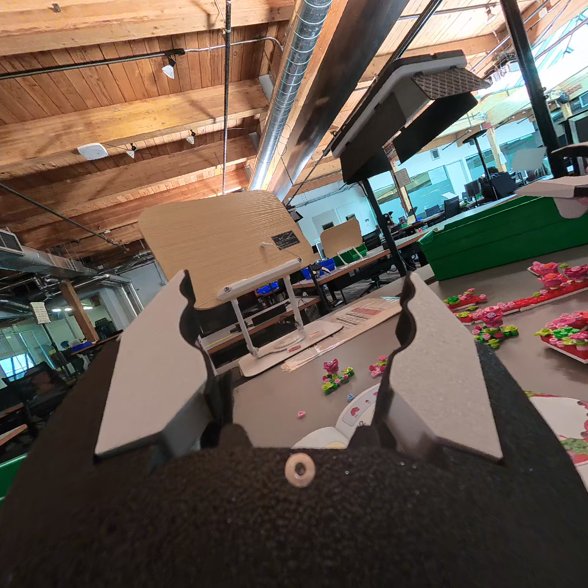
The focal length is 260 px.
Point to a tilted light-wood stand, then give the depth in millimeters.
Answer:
[220, 244], 538 millimeters

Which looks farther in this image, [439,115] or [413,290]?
[439,115]

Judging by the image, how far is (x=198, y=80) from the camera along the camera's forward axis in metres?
3.08

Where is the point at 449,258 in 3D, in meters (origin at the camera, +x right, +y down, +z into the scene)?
(0.334, -0.076, 0.545)

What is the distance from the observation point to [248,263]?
54.8cm

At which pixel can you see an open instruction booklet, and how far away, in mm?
[359,410], 241 mm

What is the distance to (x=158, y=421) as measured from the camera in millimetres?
62

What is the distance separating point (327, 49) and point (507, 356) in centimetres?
352.1

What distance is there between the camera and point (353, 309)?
0.65m

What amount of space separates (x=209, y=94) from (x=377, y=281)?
11.423 feet

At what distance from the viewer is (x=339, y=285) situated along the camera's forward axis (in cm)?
197.1

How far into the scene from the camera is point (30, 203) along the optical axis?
12.279 ft

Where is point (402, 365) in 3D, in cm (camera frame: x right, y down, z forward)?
(3.2, 2.1, 7.6)

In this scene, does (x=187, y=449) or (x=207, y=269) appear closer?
(x=187, y=449)

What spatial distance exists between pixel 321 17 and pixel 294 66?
48.8cm

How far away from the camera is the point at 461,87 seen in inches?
18.93

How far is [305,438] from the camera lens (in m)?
0.24

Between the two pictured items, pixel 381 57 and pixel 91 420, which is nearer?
pixel 91 420

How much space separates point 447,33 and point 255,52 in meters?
3.35

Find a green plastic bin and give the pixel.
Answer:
(508, 238)

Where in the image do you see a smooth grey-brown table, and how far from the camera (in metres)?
(273,400), 0.356 metres
